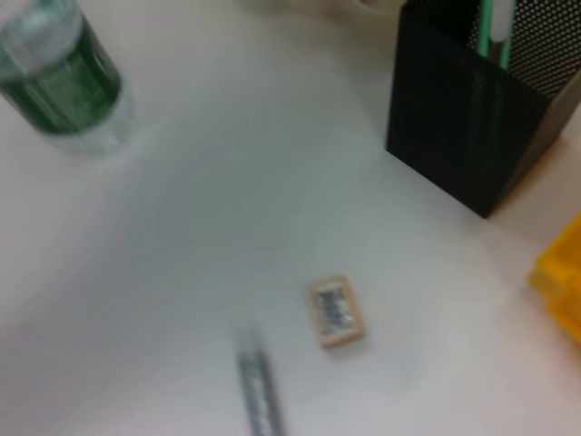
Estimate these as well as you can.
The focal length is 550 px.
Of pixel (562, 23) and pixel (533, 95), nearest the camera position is pixel (533, 95).
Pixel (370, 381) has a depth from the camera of 27 centimetres.
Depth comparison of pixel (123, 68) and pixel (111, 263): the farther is pixel (123, 68).
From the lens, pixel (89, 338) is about 29 centimetres away.
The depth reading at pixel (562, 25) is 26 centimetres.
